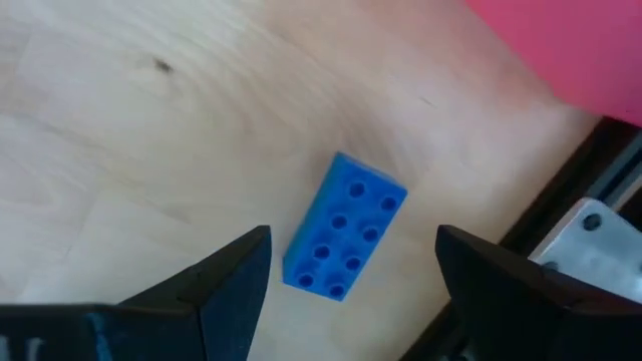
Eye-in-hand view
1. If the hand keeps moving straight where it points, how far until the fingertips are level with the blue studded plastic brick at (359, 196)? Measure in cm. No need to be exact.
4
